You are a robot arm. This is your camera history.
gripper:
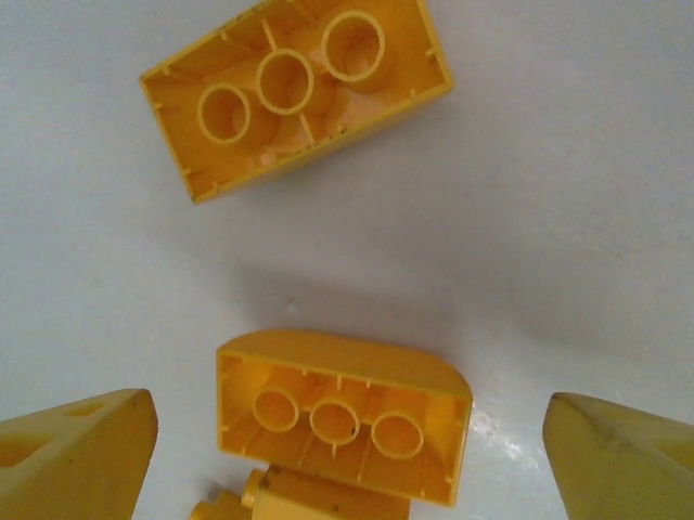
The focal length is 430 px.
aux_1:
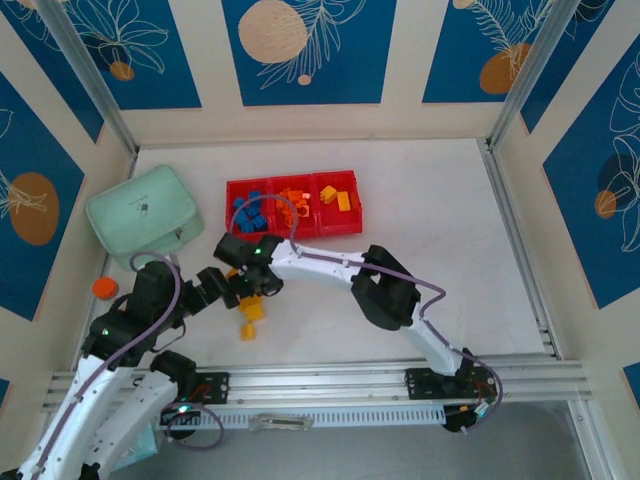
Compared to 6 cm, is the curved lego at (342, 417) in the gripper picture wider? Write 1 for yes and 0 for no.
0
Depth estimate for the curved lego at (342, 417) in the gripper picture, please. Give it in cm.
10.9
